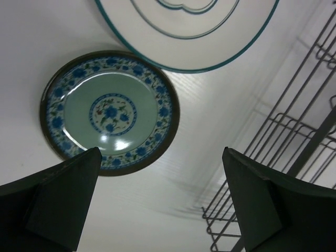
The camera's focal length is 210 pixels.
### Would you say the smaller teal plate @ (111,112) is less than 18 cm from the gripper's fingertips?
yes

